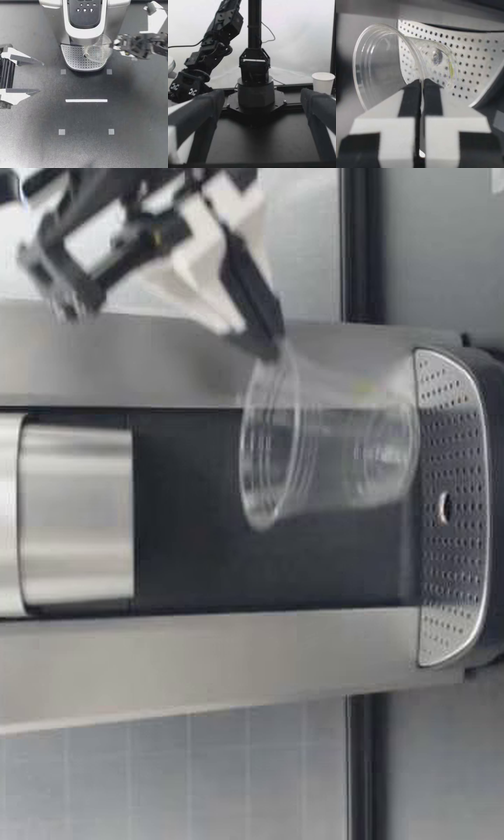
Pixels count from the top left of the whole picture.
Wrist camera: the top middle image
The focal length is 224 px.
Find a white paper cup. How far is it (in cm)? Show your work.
Pixel: (322, 82)
Endpoints: (312, 79), (332, 84)
Apparent size = sqrt((332 - 312)**2 + (84 - 79)**2) = 21 px
Actual size ~ 6.7 cm
Distance from the camera = focal length * actual size / apparent size = 224 * 6.7 / 21 = 71.5 cm
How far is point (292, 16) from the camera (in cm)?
88.4
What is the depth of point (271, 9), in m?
0.90
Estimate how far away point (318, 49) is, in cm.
90.3
